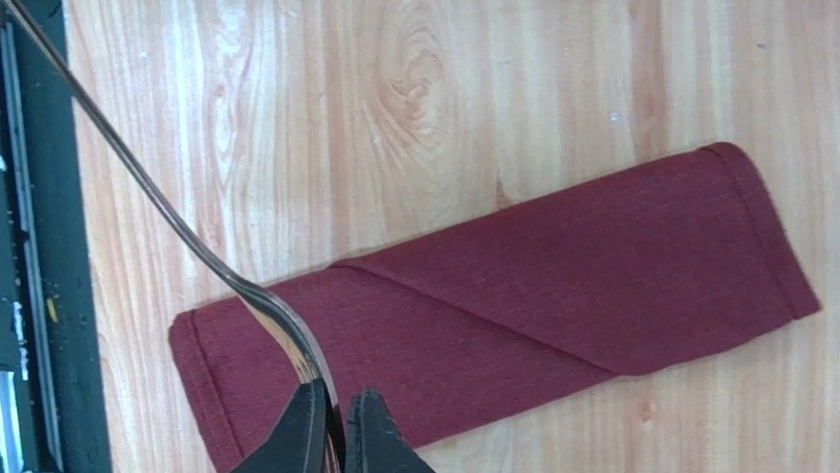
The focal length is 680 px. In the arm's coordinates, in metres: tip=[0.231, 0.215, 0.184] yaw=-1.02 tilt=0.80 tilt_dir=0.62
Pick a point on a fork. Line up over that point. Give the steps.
Fork: at (145, 190)
Going straight down, the gripper lands at: (360, 337)
Gap right in the image ≈ -0.104 m
Gap up in the image ≈ 0.069 m
Image right, in the arm's axes = (cos(yaw), sin(yaw)) = (cos(-1.02), sin(-1.02)) = (0.523, -0.852)
Image up, in the arm's axes = (-sin(yaw), cos(yaw)) = (0.852, 0.523)
Move = gap right · image right + gap up · image up = -0.104 · (0.523, -0.852) + 0.069 · (0.852, 0.523) = (0.004, 0.125) m
Goal = tip + move = (0.231, 0.215) + (0.004, 0.125) = (0.235, 0.340) m
Length of the move = √(0.004² + 0.125²) = 0.125 m
Lined up before the move (within 0.02 m)? 0.125 ≥ 0.02, so no
